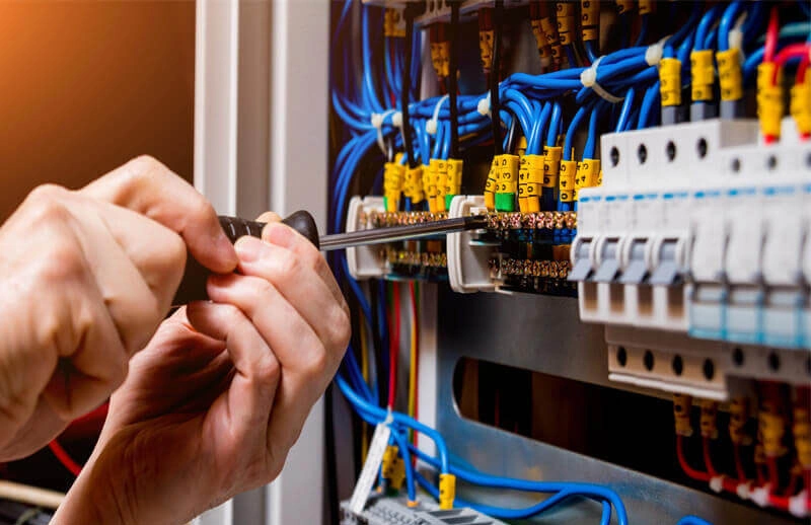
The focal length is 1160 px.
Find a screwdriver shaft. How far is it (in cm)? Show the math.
Location: (400, 233)
Edge pixels: (319, 243), (486, 221)
Size in the image = sqrt((486 - 319)^2 + (243 - 221)^2) = 168 px
Actual size: about 9.2 cm
Distance from the camera = focal length * actual size / size in the image = 1160 * 9.2 / 168 = 63.5 cm
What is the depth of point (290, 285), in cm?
57.5
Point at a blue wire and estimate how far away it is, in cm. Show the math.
Location: (397, 419)
Edge pixels: (336, 381), (447, 452)
Size in the image = sqrt((447 - 336)^2 + (452 - 381)^2) = 132 px
Actual size: about 8.7 cm
Distance from the camera = focal length * actual size / size in the image = 1160 * 8.7 / 132 = 76.5 cm
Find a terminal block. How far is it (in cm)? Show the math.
Location: (511, 251)
Edge pixels: (448, 247), (568, 254)
Size in the image = sqrt((568 - 448)^2 + (254 - 247)^2) = 120 px
Actual size: about 6.8 cm
Distance from the camera = focal length * actual size / size in the image = 1160 * 6.8 / 120 = 65.7 cm
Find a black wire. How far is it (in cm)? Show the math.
Location: (408, 86)
Edge pixels: (408, 5), (410, 165)
Size in the image = sqrt((410 - 408)^2 + (165 - 5)^2) = 160 px
Actual size: about 10.1 cm
Distance from the camera = focal length * actual size / size in the image = 1160 * 10.1 / 160 = 73.2 cm
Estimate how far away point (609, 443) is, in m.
0.665
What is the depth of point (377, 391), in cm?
78.7
